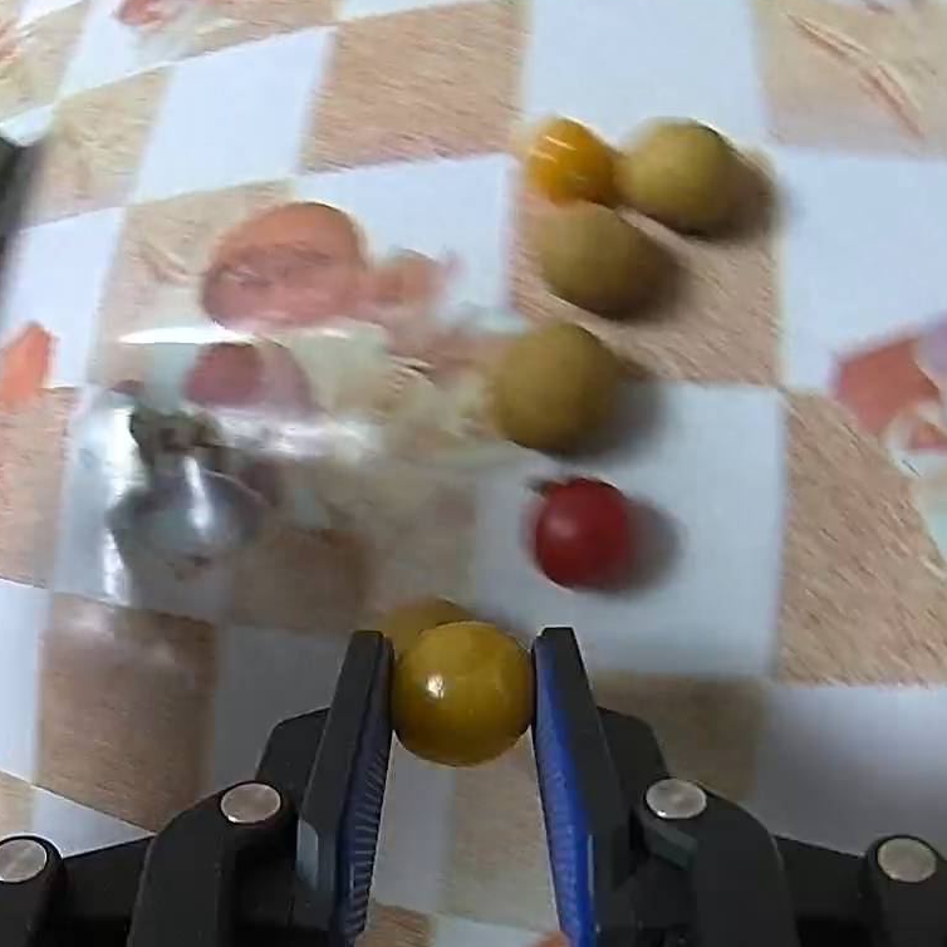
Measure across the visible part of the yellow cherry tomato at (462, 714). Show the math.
Real size ~ 2.2 cm
Opposite edges: (462, 622), (462, 765)
Size in pixels = 765 - 622 = 143 px
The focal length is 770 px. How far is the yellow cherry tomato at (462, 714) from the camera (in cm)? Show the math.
Depth = focal length * real size / size in pixels = 770 * 2.2 / 143 = 11.8 cm
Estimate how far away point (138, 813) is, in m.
0.184
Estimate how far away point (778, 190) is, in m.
0.170
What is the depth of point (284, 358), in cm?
20.0
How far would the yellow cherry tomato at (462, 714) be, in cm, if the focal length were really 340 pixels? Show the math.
Depth = focal length * real size / size in pixels = 340 * 2.2 / 143 = 5.2 cm
